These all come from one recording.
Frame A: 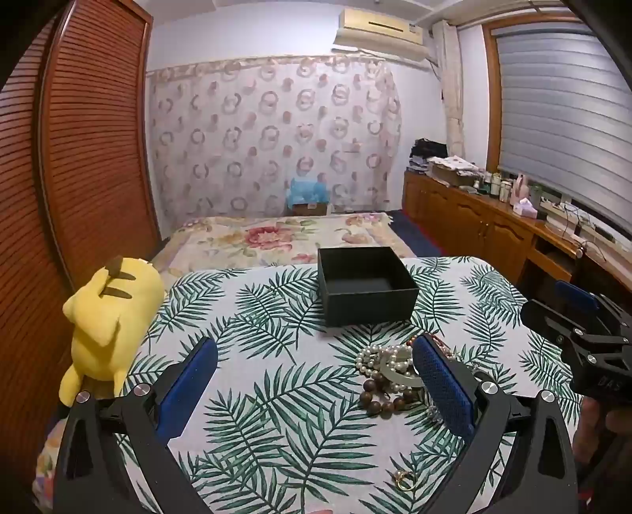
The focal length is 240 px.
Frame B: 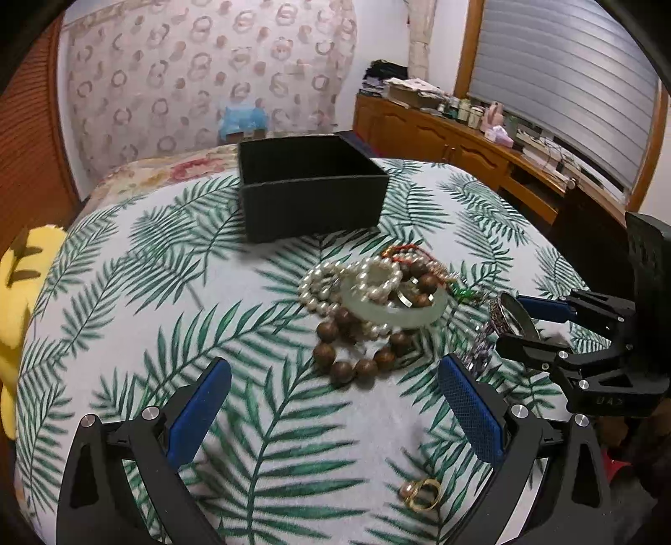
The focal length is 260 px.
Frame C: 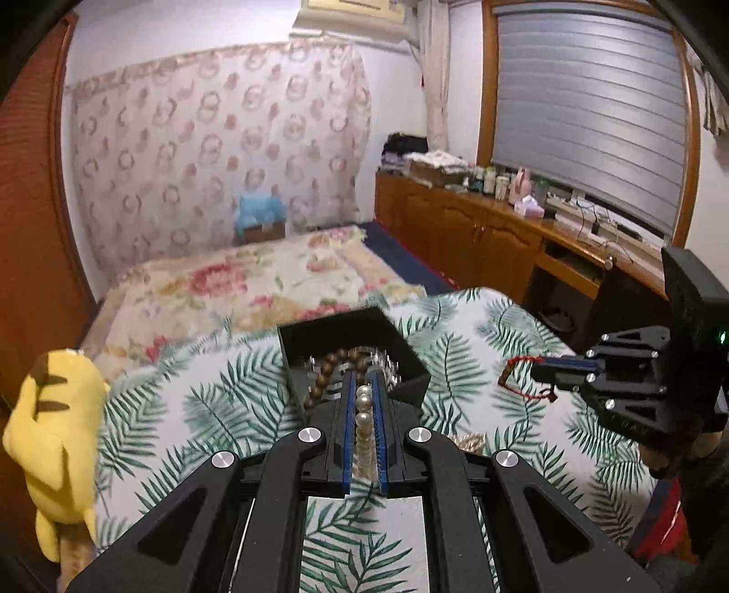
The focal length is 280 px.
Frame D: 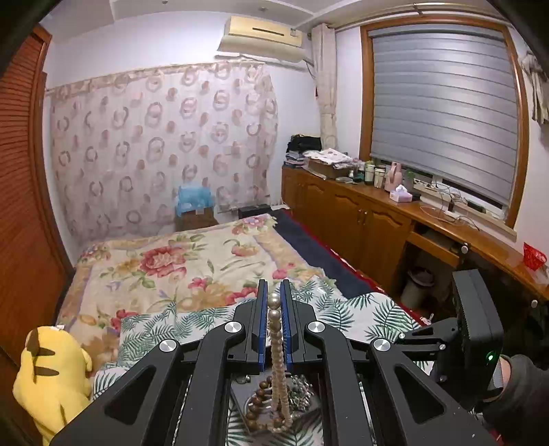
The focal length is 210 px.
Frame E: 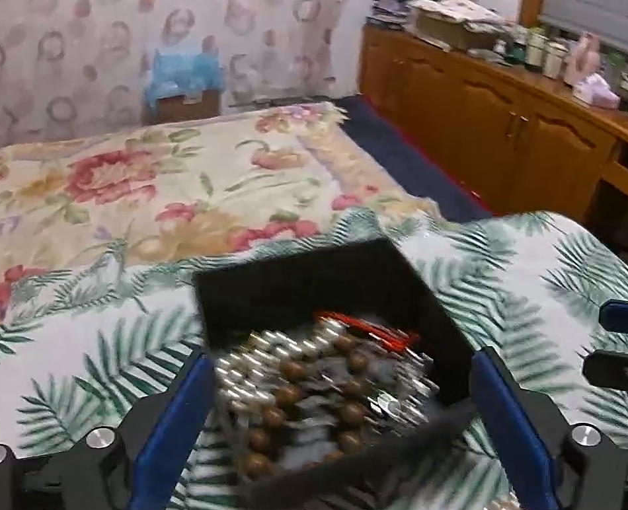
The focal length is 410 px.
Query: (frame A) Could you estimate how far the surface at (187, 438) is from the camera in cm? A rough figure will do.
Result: 18 centimeters
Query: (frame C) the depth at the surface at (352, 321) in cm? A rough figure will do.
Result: 34 centimeters
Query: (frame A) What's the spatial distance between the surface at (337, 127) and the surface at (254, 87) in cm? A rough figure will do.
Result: 82 centimeters
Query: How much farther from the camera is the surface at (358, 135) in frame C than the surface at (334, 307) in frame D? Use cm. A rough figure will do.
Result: 145 centimeters
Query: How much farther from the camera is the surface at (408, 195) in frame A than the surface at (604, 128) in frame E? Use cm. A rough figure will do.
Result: 122 centimeters
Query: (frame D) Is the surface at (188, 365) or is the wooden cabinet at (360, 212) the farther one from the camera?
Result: The wooden cabinet at (360, 212)
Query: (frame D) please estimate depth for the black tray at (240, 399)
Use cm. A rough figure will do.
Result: 25 centimeters
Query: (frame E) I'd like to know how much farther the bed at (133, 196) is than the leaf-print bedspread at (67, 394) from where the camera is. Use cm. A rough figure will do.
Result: 69 centimeters
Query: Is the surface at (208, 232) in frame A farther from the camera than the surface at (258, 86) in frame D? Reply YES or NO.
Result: NO
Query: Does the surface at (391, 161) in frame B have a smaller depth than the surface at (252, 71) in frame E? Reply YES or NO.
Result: YES
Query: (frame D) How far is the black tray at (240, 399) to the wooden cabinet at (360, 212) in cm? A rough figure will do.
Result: 146 centimeters
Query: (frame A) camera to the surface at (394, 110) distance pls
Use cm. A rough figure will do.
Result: 184 centimeters
